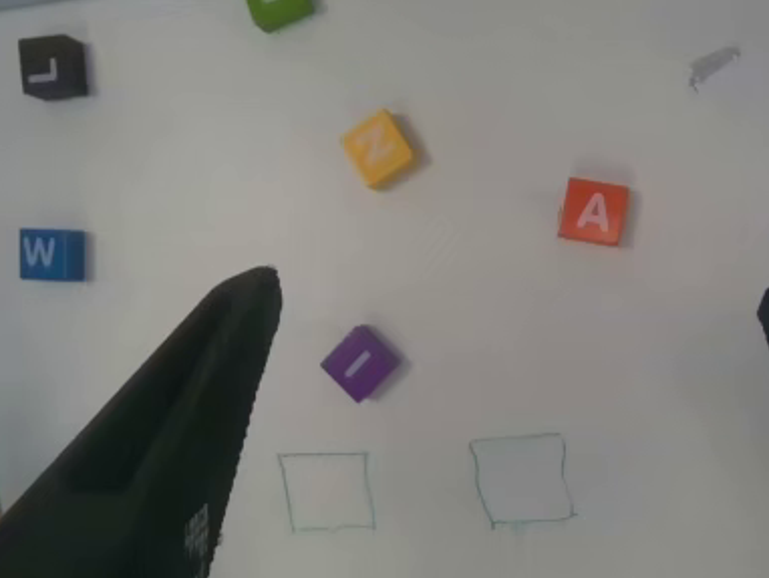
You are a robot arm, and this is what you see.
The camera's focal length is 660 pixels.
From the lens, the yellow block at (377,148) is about 13 in away.
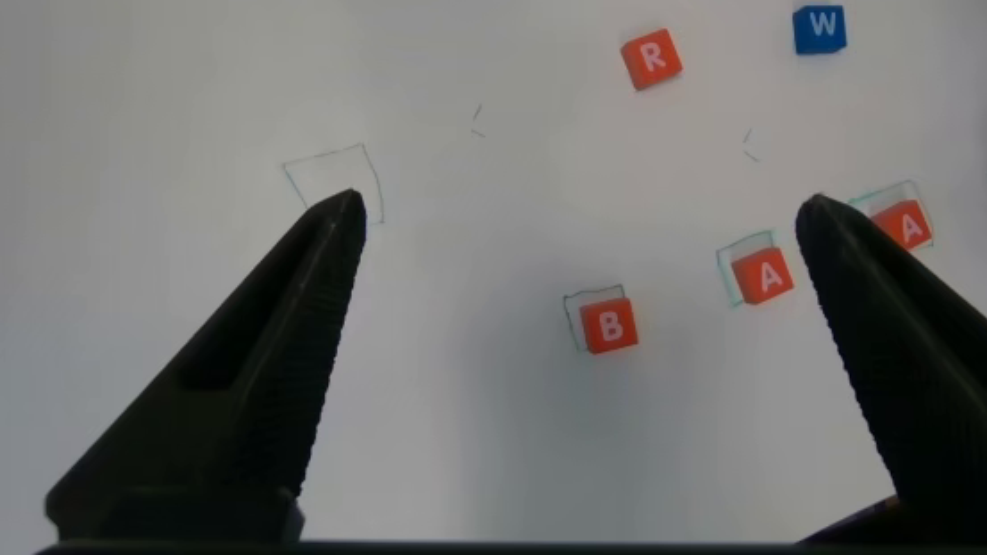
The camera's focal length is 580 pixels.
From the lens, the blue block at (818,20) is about 15 in away.
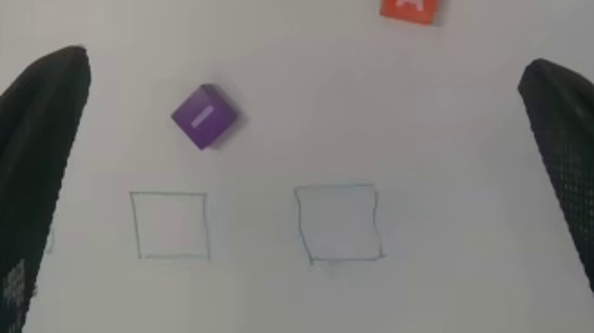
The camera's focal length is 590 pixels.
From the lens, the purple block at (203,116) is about 14 in away.
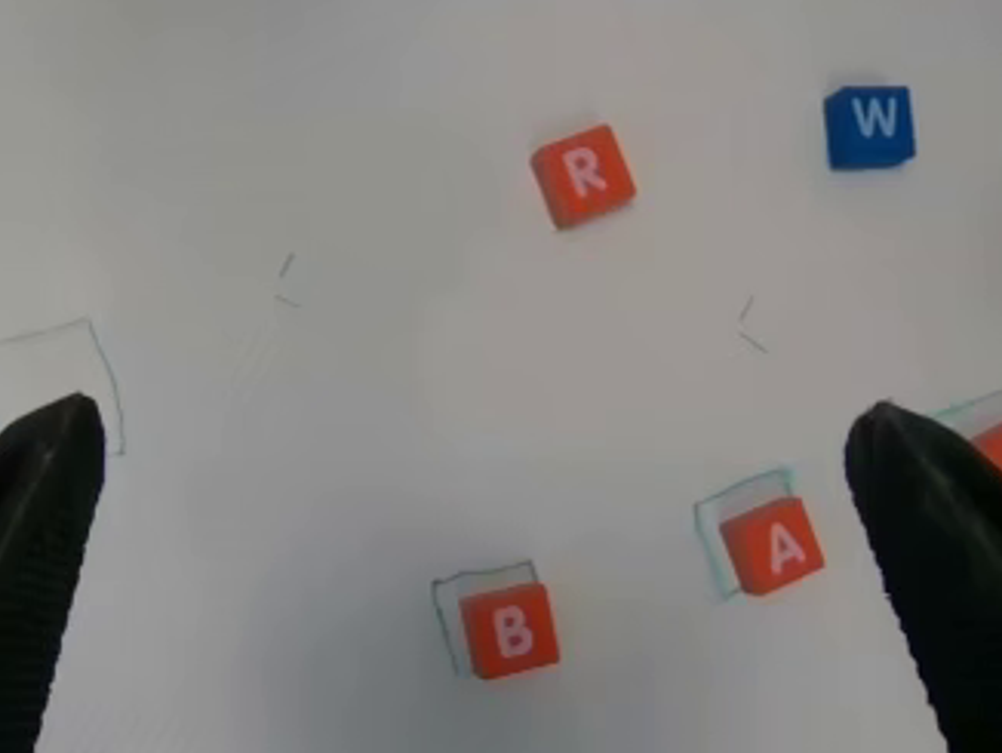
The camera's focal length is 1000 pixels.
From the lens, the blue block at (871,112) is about 16 in away.
